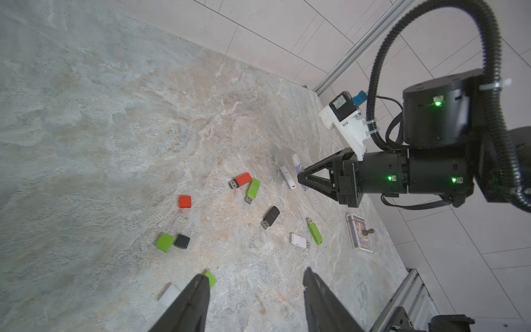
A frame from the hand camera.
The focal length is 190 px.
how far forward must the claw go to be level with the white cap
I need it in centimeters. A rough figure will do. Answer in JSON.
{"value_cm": 7}
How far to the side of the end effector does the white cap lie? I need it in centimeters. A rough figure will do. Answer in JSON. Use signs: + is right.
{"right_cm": -10}
